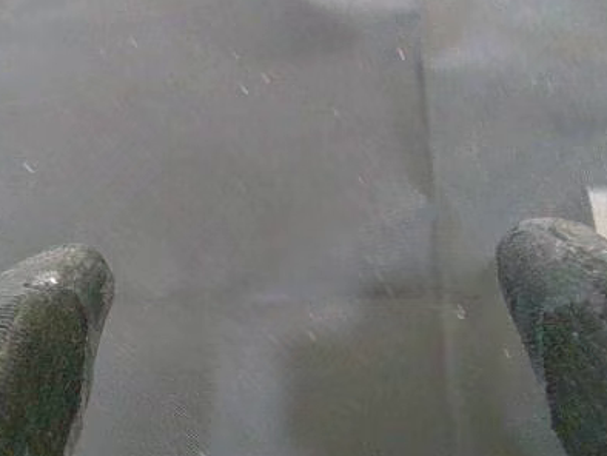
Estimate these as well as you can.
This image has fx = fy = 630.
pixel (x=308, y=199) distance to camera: 0.178 m
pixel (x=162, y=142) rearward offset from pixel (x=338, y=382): 0.057 m
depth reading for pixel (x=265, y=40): 0.223 m
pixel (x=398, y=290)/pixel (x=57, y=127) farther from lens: pixel (x=57, y=127)
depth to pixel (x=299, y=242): 0.171 m
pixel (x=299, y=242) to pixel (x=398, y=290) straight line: 0.030 m
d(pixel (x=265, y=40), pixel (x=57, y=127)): 0.082 m
